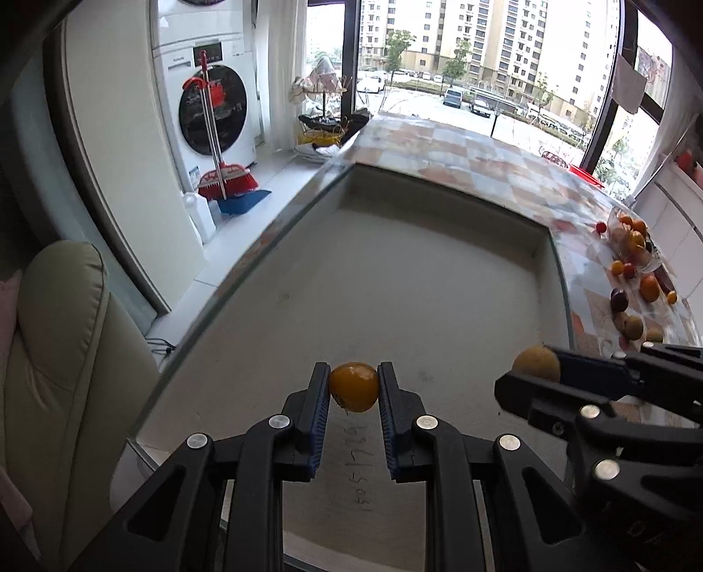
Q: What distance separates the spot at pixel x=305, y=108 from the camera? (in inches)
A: 54.4 inches.
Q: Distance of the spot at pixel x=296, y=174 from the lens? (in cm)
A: The camera is 138.6 centimeters from the spot at pixel x=296, y=174.
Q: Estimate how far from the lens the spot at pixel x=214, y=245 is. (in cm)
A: It's about 100.9 centimeters away.
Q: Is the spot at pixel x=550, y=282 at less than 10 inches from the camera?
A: yes
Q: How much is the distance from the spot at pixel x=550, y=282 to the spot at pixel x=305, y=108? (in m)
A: approx 1.751 meters
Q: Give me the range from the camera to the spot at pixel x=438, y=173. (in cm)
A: About 31.9 centimeters from the camera.
